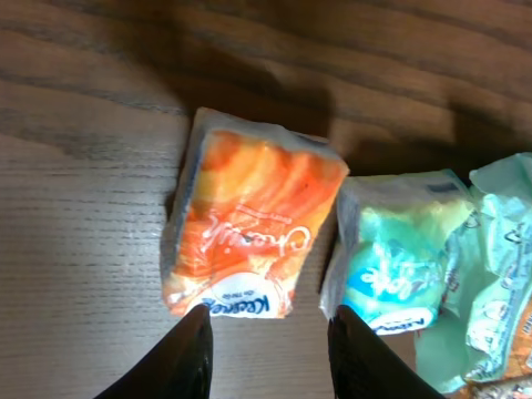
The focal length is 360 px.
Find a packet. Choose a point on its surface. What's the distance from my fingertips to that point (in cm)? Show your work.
Where the fingertips would meet: at (263, 327), depth ~ 9.5 cm
Packet: at (401, 212), depth ~ 12.7 cm
Forward = object depth - fingertip depth = 12.7 - 9.5 = 3.2 cm
Right of the fingertips ~ 4.9 cm
Down from the fingertips ~ -2.9 cm
Total distance = sqrt(forward**2 + right**2 + down**2) = sqrt(3.2**2 + 4.9**2 + (-2.9)**2) = 6.5 cm
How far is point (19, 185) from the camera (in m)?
0.126
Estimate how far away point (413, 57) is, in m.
0.134
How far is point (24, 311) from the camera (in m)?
0.152
